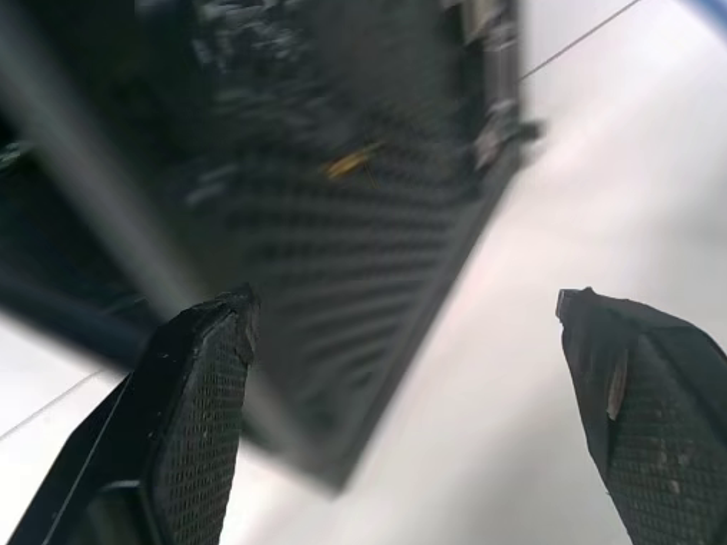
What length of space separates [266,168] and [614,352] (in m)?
0.084

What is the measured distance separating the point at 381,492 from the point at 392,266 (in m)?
0.079

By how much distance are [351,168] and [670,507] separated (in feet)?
0.385

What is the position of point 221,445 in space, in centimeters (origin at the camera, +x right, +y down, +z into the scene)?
(-2.1, 2.5, 8.3)

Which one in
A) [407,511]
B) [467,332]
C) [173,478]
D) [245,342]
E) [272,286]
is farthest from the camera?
[467,332]

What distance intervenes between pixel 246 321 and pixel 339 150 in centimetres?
6.8

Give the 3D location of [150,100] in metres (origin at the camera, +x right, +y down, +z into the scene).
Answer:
(-0.038, -0.030, 0.099)

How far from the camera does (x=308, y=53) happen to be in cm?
13.4

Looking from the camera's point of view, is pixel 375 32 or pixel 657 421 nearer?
pixel 657 421

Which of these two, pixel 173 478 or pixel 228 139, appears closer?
pixel 173 478

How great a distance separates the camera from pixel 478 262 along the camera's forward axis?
10.15 inches

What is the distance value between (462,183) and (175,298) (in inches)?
5.85

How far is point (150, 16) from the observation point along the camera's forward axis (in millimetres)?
94

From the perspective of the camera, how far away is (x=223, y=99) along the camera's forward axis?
0.114 meters

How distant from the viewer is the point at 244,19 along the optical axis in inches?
4.48

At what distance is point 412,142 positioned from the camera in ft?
0.622

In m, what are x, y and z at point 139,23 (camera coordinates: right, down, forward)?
(-0.038, -0.042, 0.093)

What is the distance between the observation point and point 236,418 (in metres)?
0.095

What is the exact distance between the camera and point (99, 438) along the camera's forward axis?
0.063m

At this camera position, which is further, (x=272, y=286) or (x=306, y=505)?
(x=306, y=505)

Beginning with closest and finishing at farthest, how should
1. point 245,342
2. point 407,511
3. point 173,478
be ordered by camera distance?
point 173,478 → point 245,342 → point 407,511

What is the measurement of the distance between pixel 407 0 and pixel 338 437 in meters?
0.140

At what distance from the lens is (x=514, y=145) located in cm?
27.2
